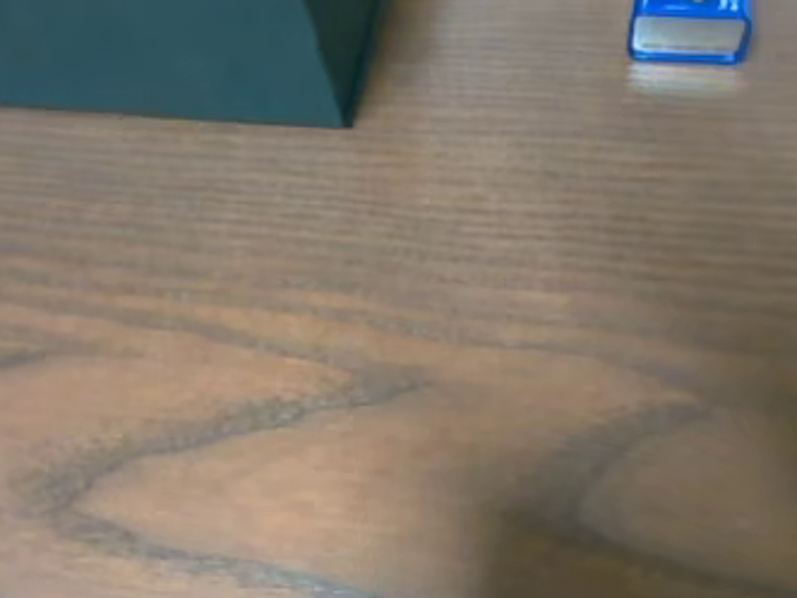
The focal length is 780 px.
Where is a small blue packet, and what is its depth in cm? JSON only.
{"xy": [690, 25], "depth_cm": 25.1}
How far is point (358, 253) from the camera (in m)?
0.243
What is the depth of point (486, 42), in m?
0.275
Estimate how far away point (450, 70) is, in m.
0.271
